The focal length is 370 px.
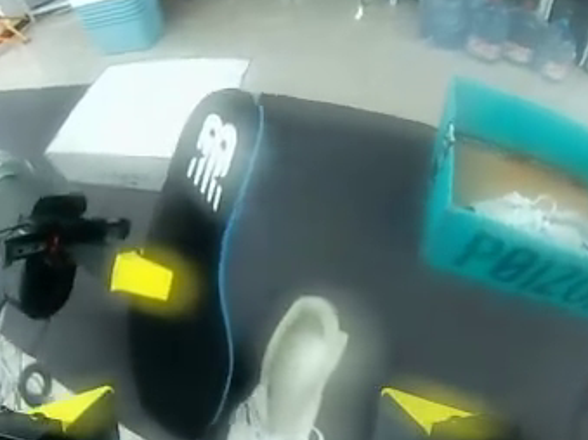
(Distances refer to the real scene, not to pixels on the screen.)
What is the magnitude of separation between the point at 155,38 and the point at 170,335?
275.5 centimetres

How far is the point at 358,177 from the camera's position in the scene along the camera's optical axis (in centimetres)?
64.0

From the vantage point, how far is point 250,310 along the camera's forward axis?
528 millimetres

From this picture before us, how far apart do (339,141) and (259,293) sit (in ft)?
1.084

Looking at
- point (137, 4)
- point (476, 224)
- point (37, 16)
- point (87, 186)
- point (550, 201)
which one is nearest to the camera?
point (476, 224)

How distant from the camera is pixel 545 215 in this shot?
463mm

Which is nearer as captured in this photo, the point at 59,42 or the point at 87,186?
the point at 87,186

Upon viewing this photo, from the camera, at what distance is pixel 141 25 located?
2.180 m

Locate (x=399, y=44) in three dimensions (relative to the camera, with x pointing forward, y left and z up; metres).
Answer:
(2.161, -0.717, 1.170)

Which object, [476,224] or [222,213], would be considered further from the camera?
[476,224]

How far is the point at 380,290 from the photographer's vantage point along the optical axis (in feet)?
1.742

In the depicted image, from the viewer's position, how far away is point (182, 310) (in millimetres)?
232

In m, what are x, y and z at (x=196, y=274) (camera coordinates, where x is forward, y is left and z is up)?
(0.228, 0.062, -0.035)

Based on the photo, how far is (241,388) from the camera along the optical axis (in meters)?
0.468

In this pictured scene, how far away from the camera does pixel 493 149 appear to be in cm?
64.1

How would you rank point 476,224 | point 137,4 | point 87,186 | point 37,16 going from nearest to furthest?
point 476,224 < point 87,186 < point 137,4 < point 37,16

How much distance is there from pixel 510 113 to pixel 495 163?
0.112 m

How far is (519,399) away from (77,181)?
0.926 meters

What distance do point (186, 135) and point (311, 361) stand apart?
12.67 inches

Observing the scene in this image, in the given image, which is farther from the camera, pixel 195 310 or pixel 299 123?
pixel 299 123

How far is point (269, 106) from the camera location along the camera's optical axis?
75.4 cm

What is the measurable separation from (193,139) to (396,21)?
265.2 centimetres

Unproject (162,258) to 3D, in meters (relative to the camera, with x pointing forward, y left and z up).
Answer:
(0.235, 0.089, -0.025)
